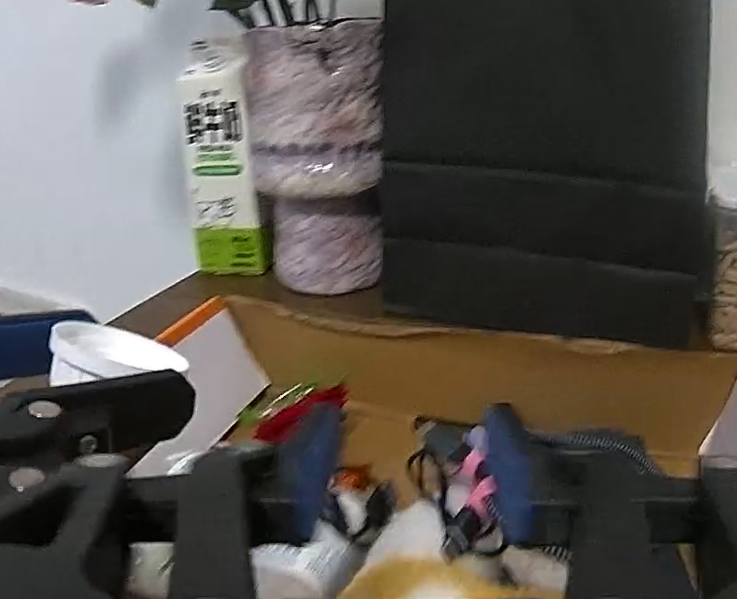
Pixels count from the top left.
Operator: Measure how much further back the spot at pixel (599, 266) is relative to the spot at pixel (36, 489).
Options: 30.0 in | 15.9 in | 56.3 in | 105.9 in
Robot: 15.9 in
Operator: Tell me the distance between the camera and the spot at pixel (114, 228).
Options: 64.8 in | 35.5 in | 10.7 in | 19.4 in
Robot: 35.5 in
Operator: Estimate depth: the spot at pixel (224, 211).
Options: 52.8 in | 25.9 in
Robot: 25.9 in
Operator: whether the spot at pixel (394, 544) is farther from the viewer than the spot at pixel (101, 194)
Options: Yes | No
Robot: No
